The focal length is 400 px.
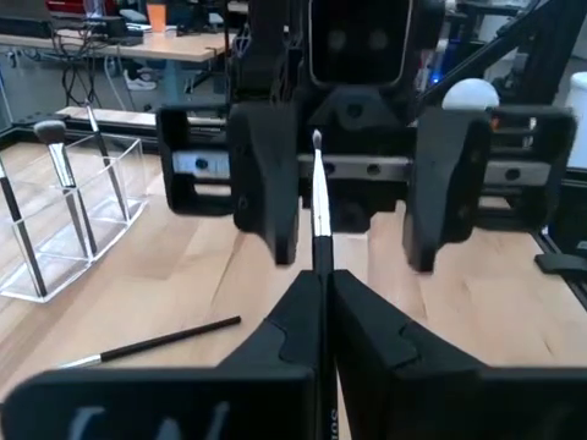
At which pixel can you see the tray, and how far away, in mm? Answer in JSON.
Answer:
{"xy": [43, 214], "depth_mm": 426}

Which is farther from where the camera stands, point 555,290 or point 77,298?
point 555,290

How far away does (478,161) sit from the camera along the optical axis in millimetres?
155

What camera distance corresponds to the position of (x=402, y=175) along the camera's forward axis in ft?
0.591

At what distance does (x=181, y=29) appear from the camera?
2099 millimetres

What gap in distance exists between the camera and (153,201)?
474 mm

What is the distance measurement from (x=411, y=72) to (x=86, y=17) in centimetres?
223.9

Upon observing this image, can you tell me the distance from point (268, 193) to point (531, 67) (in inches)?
19.23

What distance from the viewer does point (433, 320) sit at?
13.11 inches

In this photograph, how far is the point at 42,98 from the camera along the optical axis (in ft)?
9.008

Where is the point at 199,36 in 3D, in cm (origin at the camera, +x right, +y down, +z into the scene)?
(-47.7, -93.8, 201.7)

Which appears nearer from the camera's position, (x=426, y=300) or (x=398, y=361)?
(x=398, y=361)

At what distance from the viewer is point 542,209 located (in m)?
0.176

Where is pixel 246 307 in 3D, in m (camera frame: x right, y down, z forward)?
(-0.040, 0.074, 0.333)

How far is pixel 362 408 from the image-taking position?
0.245ft

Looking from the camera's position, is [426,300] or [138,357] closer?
[138,357]

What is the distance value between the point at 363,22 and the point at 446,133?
6.2 centimetres

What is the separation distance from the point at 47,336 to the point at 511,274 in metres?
0.418
